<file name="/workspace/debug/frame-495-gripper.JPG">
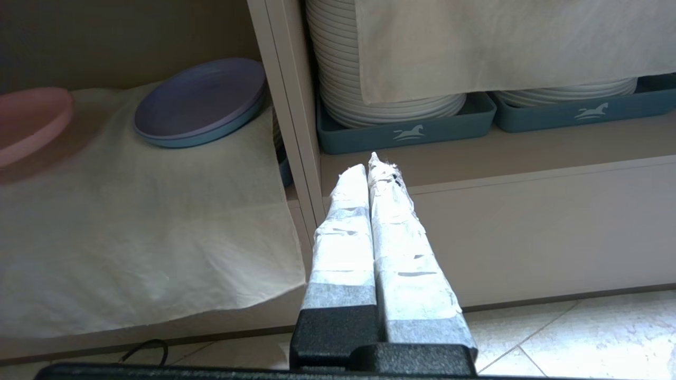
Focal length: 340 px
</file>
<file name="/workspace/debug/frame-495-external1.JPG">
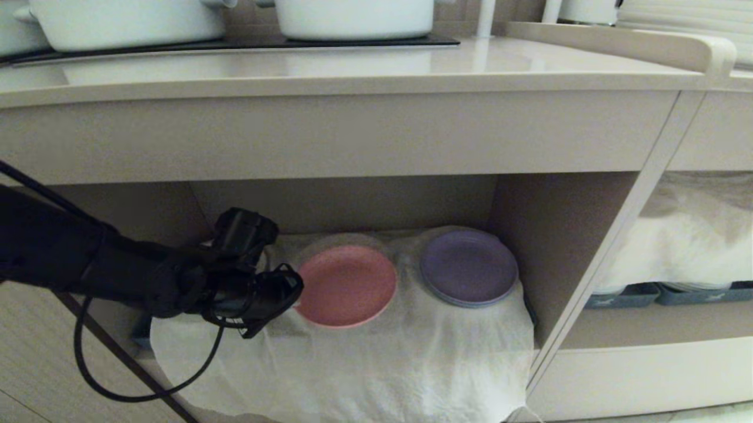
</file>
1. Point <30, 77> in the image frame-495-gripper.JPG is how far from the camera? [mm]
639
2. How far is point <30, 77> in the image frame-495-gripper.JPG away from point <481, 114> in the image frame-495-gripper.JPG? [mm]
802
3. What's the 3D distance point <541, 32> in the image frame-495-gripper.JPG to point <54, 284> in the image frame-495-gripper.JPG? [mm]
726
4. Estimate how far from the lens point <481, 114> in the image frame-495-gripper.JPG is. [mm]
468
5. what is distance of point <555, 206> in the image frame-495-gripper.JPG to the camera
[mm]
480
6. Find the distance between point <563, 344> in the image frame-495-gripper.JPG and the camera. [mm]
625
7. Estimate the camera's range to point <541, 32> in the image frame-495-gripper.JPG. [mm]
389
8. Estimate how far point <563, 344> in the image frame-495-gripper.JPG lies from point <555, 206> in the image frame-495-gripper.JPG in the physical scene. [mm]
317
